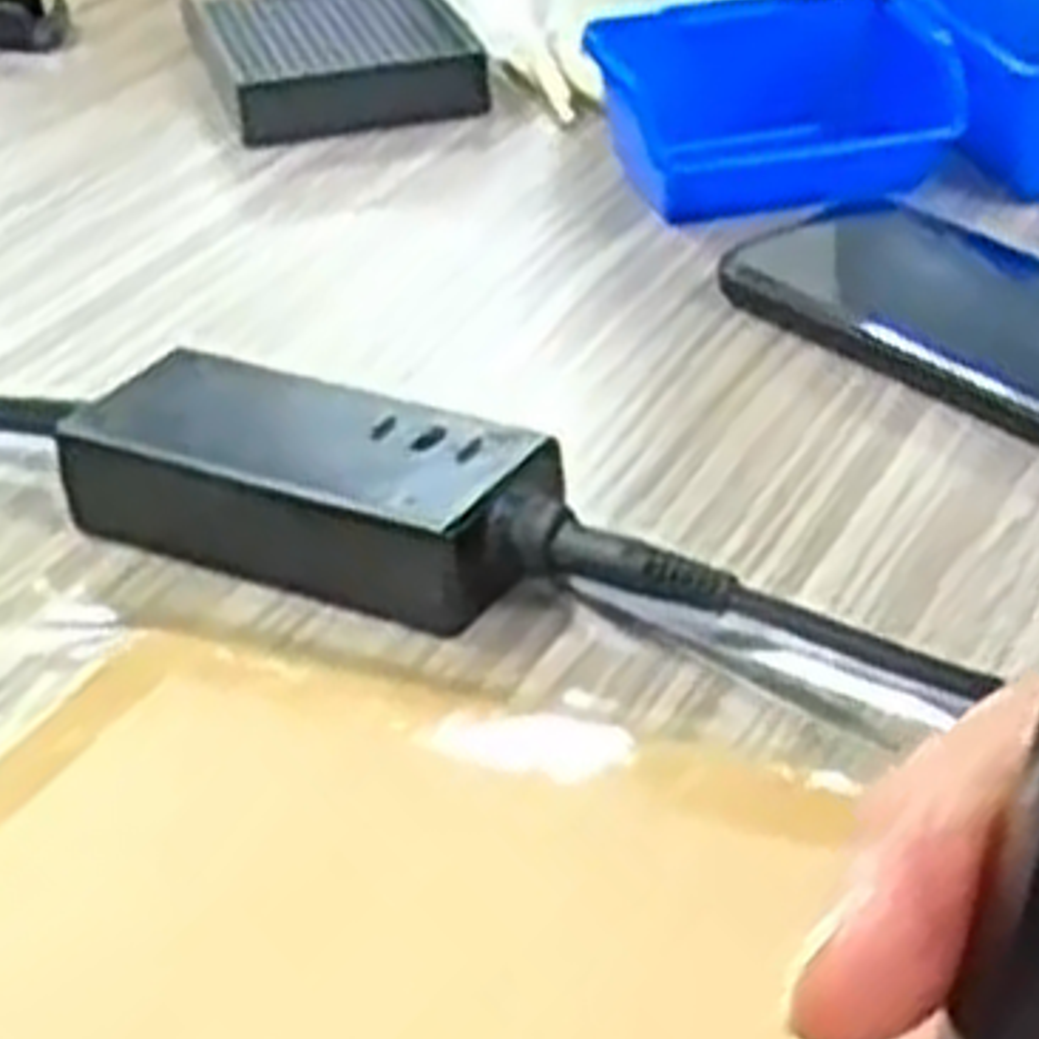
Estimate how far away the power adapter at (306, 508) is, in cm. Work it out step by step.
Opposite edges: (53, 437), (517, 554)
Physical span ≈ 11.5 cm
Span in pixels = √((517 − 53)² + (554 − 437)²) = 479 px
Focal length ≈ 2170 px
Distance = focal length × physical span ÷ span in pixels = 2170 × 11.5 ÷ 479 = 52.1 cm
